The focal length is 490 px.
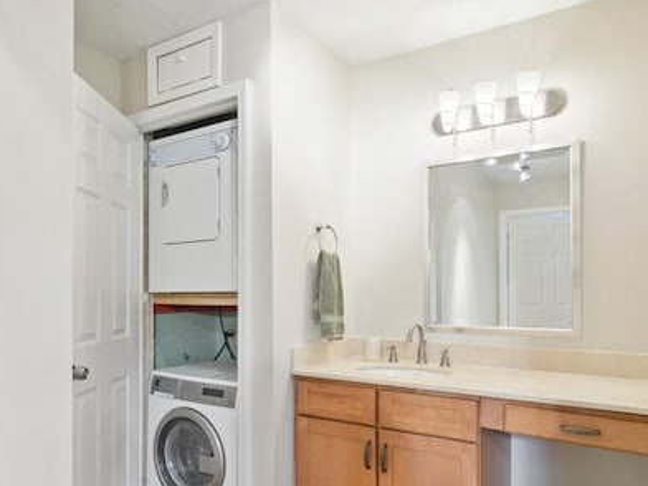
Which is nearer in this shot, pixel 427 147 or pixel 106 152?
pixel 106 152

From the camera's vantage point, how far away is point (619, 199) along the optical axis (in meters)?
2.15

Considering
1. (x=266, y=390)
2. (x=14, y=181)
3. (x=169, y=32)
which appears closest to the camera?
(x=14, y=181)

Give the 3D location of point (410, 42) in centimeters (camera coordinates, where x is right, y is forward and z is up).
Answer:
(43, 258, 99)

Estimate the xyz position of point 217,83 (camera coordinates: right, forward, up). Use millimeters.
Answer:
(-494, 2317, 724)

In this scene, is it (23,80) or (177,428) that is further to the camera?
(177,428)

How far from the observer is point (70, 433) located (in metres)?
1.15

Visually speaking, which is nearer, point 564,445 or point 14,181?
point 14,181

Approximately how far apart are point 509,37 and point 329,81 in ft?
2.88

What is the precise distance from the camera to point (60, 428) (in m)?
1.11

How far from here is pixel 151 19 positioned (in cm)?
234

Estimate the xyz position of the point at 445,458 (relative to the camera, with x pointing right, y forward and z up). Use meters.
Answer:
(0.46, 1.81, -0.82)

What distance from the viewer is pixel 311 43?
2502 millimetres

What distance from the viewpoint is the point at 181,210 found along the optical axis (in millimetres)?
2452

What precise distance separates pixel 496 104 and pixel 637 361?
1283 mm

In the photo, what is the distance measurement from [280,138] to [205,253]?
653 mm

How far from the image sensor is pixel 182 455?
241 cm

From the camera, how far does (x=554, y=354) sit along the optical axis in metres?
2.19

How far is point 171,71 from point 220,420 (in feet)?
5.59

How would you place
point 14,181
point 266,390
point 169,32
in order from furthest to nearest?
point 169,32 > point 266,390 > point 14,181

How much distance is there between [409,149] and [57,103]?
5.97 ft

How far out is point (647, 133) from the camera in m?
2.12

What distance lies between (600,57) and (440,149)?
76 cm
